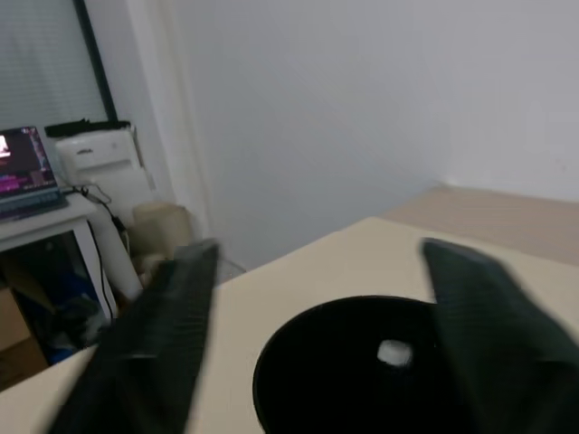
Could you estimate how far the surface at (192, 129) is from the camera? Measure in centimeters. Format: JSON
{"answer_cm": 122.4}
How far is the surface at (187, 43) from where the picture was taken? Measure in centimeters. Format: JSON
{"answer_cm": 107.0}
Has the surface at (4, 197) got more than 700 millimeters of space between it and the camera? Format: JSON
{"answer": true}
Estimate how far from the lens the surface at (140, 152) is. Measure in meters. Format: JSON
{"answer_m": 1.407}
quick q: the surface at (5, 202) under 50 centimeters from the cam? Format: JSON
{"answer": false}
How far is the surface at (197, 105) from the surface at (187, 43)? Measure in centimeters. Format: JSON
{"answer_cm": 18.1}
